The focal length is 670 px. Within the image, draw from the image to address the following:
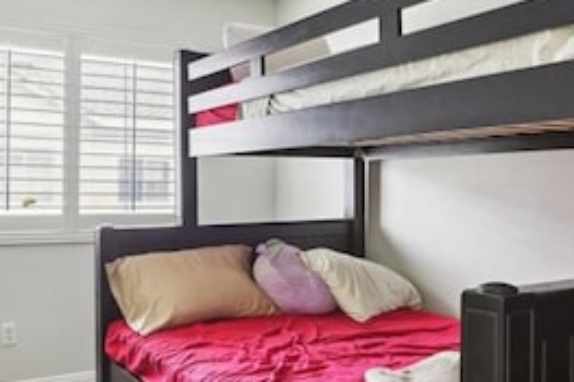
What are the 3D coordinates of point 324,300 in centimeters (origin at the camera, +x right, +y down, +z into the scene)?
(16, 49, 302)

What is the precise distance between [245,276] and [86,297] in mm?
1223

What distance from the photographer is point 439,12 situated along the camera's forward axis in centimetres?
316

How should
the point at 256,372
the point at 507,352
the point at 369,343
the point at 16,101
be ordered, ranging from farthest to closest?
the point at 16,101 → the point at 369,343 → the point at 256,372 → the point at 507,352

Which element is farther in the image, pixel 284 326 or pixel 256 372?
pixel 284 326

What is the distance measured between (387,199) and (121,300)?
1.47 m

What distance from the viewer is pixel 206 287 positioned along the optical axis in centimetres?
283

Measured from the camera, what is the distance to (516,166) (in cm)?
286

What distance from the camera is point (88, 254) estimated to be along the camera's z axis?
3750 mm

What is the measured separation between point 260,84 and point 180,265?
939 millimetres

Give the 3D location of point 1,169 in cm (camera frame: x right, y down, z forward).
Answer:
(-151, -11, 349)

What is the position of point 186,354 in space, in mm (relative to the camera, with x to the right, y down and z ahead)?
(-353, 568, 2325)

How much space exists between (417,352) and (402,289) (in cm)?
72

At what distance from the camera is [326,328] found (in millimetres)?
2737

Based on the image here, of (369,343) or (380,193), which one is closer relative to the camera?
(369,343)

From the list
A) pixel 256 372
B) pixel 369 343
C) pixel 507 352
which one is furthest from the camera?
pixel 369 343

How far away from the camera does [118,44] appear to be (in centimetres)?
384

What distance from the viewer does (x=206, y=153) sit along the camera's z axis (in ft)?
9.14

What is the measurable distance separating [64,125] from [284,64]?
1479mm

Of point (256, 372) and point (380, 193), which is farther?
point (380, 193)

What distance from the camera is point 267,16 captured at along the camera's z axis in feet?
14.4

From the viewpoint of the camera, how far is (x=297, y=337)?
8.38ft

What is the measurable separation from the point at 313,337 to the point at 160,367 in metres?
0.59
